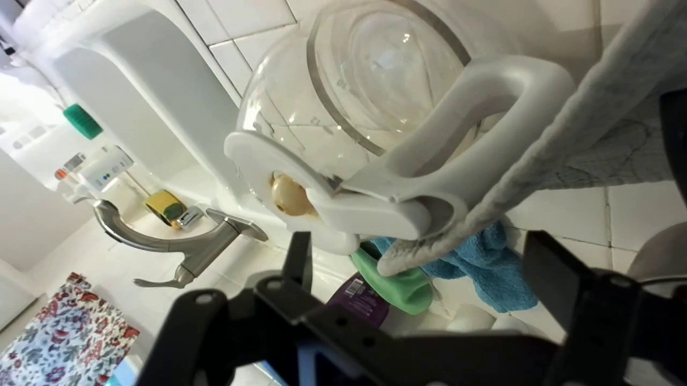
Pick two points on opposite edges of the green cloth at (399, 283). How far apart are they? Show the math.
Real span ≈ 12.9 cm
Edge pixels: (349, 258), (432, 300)
Span in pixels = √((432 − 349)² + (300 − 258)²) = 93 px
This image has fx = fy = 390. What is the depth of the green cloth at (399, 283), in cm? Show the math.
Distance from the camera = focal length × real span ÷ span in pixels = 390 × 12.9 ÷ 93 = 54.1 cm
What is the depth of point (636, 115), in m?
0.218
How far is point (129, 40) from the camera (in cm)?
73.2
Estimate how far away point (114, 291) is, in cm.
105.4
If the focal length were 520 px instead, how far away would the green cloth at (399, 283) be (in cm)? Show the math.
Distance from the camera = focal length × real span ÷ span in pixels = 520 × 12.9 ÷ 93 = 72.1 cm
